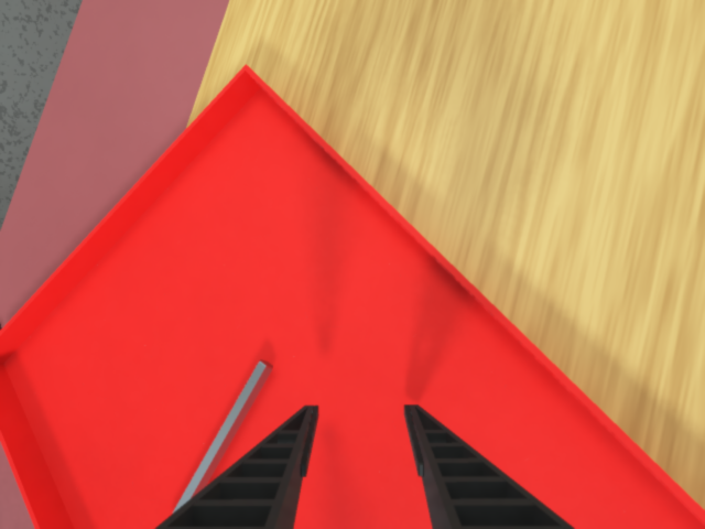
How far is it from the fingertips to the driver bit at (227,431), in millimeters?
59mm

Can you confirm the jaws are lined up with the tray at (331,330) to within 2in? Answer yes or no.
yes

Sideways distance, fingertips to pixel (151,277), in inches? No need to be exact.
left: 4in

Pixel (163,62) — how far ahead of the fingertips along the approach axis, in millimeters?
101mm

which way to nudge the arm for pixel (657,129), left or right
right

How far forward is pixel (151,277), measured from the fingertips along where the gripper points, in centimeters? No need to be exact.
6cm

